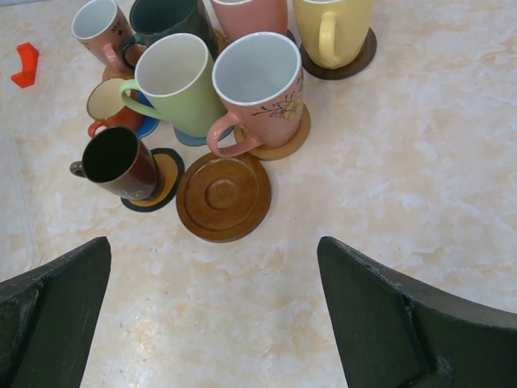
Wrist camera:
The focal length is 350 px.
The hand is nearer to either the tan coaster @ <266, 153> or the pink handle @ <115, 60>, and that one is the tan coaster.
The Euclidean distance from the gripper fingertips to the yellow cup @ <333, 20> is 0.27 m.
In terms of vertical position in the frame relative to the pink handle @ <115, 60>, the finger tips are further down.
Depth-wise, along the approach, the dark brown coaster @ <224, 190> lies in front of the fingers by 0.18 m.
